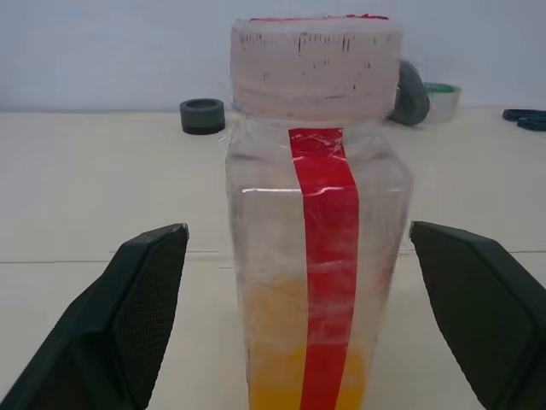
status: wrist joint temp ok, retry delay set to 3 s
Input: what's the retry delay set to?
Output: 3 s
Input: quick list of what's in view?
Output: A clear container with a pale lid, rolls of tape, a dark grey object behind it, something dark at the right edge, and two black gripper fingers.
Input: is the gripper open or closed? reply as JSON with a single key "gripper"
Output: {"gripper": "open"}
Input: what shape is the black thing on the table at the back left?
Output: It's a short, round ring like a roll of tape.
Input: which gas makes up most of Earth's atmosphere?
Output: Nitrogen
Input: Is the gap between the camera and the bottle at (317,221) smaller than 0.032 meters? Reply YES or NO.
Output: NO
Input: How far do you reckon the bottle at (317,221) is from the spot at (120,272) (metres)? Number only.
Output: 0.043
